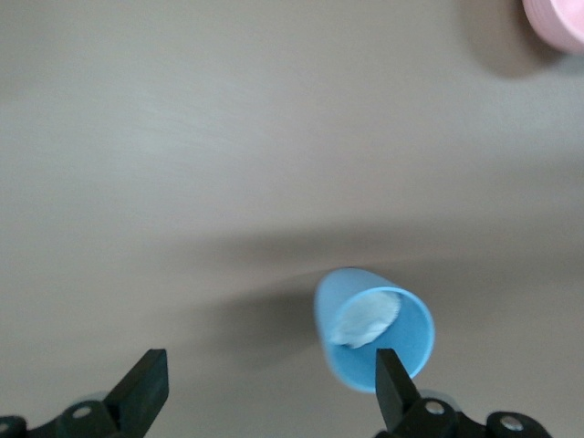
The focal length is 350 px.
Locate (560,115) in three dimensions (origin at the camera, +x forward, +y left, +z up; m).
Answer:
(0.358, -0.271, 0.110)

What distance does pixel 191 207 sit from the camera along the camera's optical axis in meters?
0.32

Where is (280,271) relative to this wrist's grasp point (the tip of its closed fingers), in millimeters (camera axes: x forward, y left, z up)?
(175, 3, 16)

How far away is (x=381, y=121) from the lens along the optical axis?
1.095 feet

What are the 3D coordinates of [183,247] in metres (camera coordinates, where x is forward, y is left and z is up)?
(0.324, 0.102, -0.023)

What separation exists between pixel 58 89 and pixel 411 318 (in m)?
0.35

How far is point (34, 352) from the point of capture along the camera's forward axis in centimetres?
31.8

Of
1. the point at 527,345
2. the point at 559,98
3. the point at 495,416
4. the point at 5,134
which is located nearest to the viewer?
the point at 495,416

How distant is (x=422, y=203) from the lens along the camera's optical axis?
1.149ft

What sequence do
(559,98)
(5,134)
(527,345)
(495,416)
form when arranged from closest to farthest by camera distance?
(495,416) < (5,134) < (559,98) < (527,345)

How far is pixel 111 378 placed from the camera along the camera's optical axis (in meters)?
0.33

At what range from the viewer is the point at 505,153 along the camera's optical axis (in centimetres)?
35.5

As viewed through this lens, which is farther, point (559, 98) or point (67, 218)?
point (559, 98)

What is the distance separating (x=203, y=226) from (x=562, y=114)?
1.234 ft

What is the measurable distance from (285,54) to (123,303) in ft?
0.88

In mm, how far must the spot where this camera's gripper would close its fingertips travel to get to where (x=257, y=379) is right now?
210

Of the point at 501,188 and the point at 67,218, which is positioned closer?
the point at 67,218

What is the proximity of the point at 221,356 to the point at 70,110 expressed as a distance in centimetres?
25.8

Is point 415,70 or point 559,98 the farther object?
point 559,98

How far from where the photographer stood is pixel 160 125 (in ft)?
1.01

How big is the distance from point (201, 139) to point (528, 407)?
459mm

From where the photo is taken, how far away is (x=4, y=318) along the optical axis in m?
0.31

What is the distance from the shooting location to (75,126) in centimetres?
29.9

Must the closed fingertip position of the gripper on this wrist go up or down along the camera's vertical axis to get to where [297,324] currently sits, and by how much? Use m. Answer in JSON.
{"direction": "down", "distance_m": 0.038}

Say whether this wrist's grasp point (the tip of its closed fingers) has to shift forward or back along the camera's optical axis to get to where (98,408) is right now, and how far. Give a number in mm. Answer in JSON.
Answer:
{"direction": "back", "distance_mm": 58}

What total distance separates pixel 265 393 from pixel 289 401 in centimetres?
2.6

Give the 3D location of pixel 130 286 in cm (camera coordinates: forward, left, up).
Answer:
(32.2, 15.0, -5.8)
